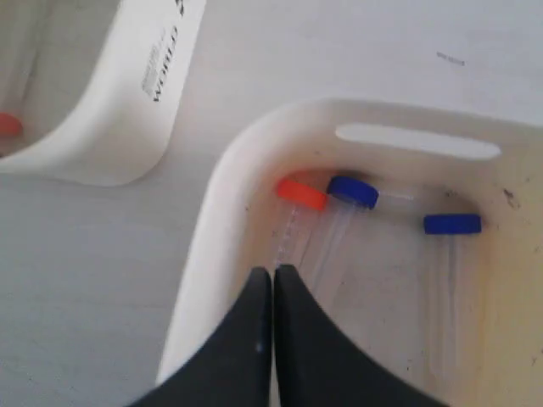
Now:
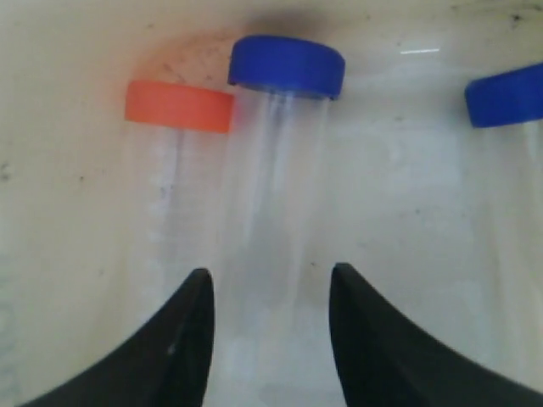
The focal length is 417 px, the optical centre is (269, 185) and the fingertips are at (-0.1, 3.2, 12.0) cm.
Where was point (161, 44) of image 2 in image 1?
[298, 167]
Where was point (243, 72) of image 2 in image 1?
[338, 189]
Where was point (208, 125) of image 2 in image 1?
[314, 206]
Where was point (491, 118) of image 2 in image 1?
[432, 231]
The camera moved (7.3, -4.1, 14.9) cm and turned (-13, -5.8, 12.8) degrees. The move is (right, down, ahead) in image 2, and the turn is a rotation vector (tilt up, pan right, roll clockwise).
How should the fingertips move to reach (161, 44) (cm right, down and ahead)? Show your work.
In image 1: (298, 167)
Lens distortion: small
With the camera's turn undone = (298, 167) rotated by (13, 5.8, -12.8) degrees = (327, 58)
Disparity in x = 327 − 161 = 166 px
Pixels from centre = 327 − 269 = 58 px
Depth = (focal length × move right − pixels from centre × move ahead) ÷ disparity = (417 × 7.3 − 58 × 14.9) ÷ 166 = (3044.1 − 864.2) ÷ 166 = 2179.9 ÷ 166 = 13.1 cm
Right of the camera = (x − centre x) × depth ÷ focal length = (161 − 269) × 13.1 ÷ 417 = -3.4 cm
Down from the camera = (y − centre y) × depth ÷ focal length = (44 − 185) × 13.1 ÷ 417 = -4.4 cm
From the fingertips = (right, down, depth) − fingertips = (-3.4, -4.4, 13.1) − (-0.1, 3.2, 12.0) = (-3.3, -7.6, 1.1) cm
Between the fingers? no
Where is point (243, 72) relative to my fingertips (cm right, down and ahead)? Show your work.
In image 1: (338, 189)
Lens distortion: small
With the camera's turn undone = (338, 189) rotated by (13, 5.8, -12.8) degrees = (373, 71)
Disparity in x = 373 − 243 = 130 px
Pixels from centre = 373 − 269 = 104 px
Depth = (focal length × move right − pixels from centre × move ahead) ÷ disparity = (417 × 7.3 − 104 × 14.9) ÷ 130 = (3044.1 − 1549.6) ÷ 130 = 1494.5 ÷ 130 = 11.5 cm
Right of the camera = (x − centre x) × depth ÷ focal length = (243 − 269) × 11.5 ÷ 417 = -0.7 cm
Down from the camera = (y − centre y) × depth ÷ focal length = (72 − 185) × 11.5 ÷ 417 = -3.1 cm
From the fingertips = (right, down, depth) − fingertips = (-0.7, -3.1, 11.5) − (-0.1, 3.2, 12.0) = (-0.6, -6.3, -0.5) cm
Between the fingers? no
